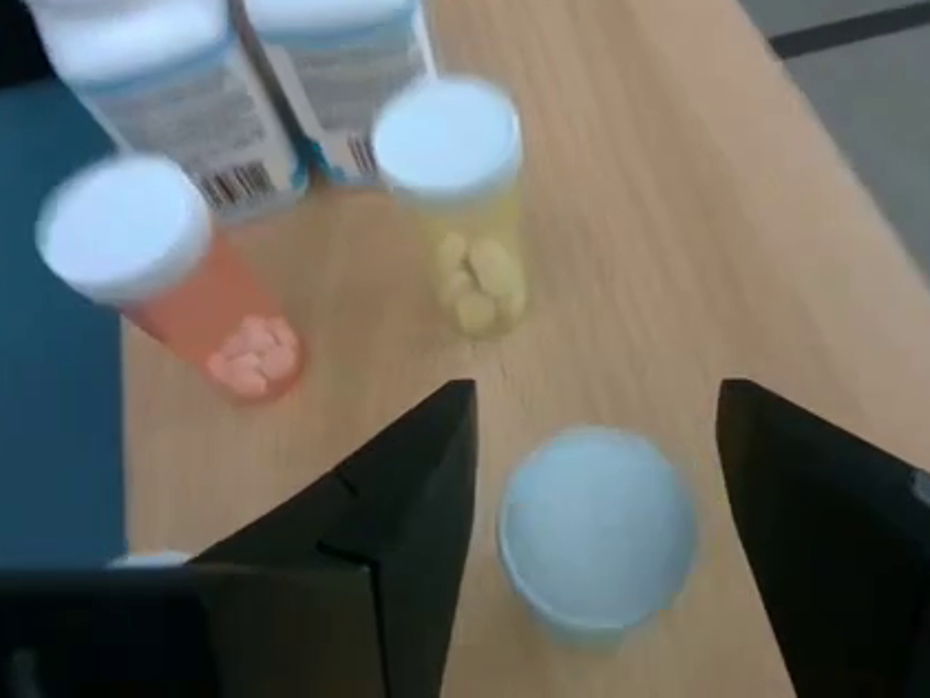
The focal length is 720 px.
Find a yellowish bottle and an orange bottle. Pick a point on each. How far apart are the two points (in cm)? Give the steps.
Yellowish bottle: pixel (447, 133), depth ~ 12.8 cm
Orange bottle: pixel (133, 246), depth ~ 11.9 cm
Difference across the image ~ 5.5 cm
Depth difference = 12.8 - 11.9 = 0.9 cm
Total distance = sqrt(difference across the image**2 + depth difference**2) = sqrt(5.5**2 + 0.9**2) = 5.6 cm
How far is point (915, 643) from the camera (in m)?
0.062
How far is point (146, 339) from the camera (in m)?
0.179
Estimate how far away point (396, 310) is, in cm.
18.0
